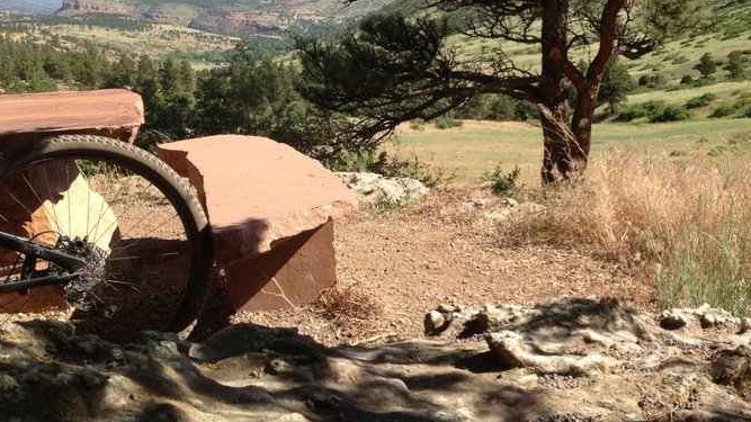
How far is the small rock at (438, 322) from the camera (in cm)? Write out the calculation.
Edges: (423, 321), (450, 321)
Physical span ≈ 10.3 cm
Span in the image = 450 - 423 = 27 px
Focal length ≈ 730 px
Distance = focal length · physical span / span in the image = 730 · 10.3 / 27 = 278.5 cm
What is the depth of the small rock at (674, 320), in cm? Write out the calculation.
Edges: (658, 320), (689, 320)
Physical span ≈ 11.3 cm
Span in the image = 689 - 658 = 31 px
Distance = focal length · physical span / span in the image = 730 · 11.3 / 31 = 266.1 cm
